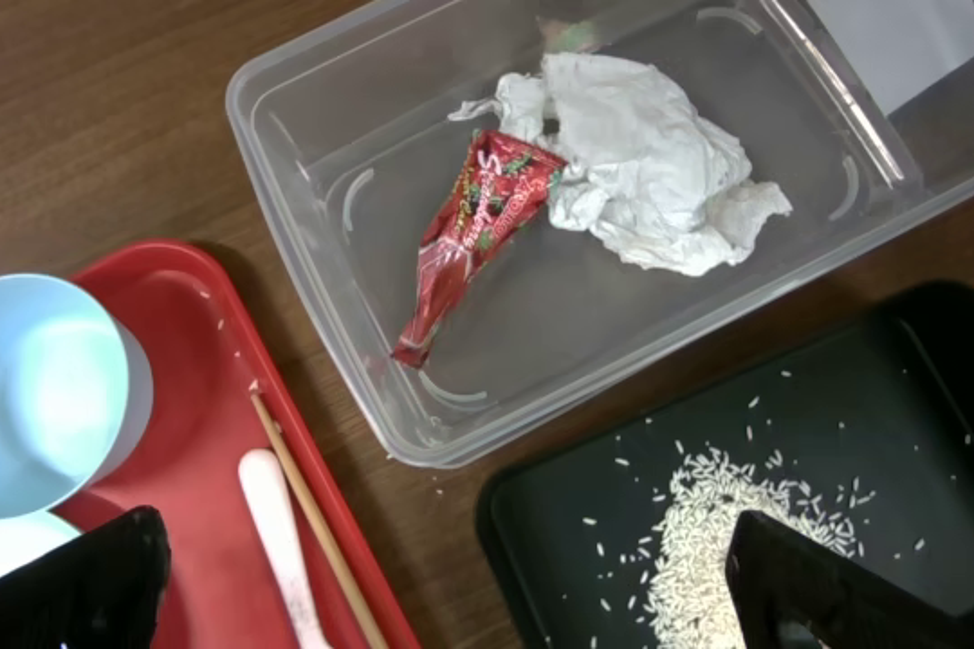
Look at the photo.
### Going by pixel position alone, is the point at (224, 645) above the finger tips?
No.

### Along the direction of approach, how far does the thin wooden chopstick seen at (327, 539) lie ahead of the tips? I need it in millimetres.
154 millimetres.

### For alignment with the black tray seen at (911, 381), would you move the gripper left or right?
Right.

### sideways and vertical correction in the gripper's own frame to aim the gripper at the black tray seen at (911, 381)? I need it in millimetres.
Right 246 millimetres / down 85 millimetres.

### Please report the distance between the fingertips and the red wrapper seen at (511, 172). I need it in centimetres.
24.9 centimetres.

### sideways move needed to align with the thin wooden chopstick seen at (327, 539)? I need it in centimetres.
Left 6.3 centimetres.

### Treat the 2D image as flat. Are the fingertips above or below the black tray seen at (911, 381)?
Below.

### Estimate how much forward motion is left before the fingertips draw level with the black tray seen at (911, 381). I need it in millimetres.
198 millimetres.

